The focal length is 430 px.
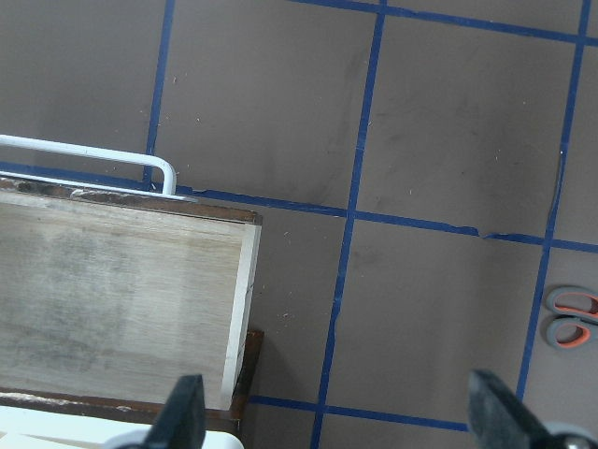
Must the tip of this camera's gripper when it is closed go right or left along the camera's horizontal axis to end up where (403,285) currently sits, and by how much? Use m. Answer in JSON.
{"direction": "right", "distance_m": 0.111}

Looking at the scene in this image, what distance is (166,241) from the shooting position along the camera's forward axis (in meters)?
0.391

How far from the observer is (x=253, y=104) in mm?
506

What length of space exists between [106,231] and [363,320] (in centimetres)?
30.2

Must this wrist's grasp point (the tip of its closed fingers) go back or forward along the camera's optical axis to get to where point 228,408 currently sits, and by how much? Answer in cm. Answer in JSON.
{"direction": "forward", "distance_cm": 17.2}

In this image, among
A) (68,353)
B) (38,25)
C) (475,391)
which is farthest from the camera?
(38,25)

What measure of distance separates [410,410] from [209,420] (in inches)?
12.05

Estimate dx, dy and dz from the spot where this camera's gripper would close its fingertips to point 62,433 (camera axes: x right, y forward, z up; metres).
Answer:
(-0.169, 0.125, -0.079)

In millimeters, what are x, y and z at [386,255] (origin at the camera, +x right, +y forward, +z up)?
(103, 516, -36)

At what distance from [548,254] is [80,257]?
0.509 meters

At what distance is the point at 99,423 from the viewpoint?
0.300 meters

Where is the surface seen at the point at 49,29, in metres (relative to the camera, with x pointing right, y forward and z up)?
(-0.290, 0.500, 0.227)

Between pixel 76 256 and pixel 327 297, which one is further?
pixel 327 297

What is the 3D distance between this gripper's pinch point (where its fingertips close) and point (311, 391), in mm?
391

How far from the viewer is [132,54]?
1.647ft

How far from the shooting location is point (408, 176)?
51.1 centimetres

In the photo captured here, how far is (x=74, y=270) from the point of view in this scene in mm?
390

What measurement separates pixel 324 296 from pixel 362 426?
165 millimetres

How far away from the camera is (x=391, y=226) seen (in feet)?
1.686

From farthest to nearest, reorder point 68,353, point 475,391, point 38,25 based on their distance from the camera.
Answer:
point 38,25 → point 68,353 → point 475,391

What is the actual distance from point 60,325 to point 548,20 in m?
0.612

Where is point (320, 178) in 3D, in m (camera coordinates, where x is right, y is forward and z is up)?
(0.023, 0.511, 0.056)

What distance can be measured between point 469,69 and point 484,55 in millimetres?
24

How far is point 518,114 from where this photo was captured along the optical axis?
19.96 inches

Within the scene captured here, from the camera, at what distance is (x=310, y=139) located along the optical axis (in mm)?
508

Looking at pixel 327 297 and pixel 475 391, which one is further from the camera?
pixel 327 297
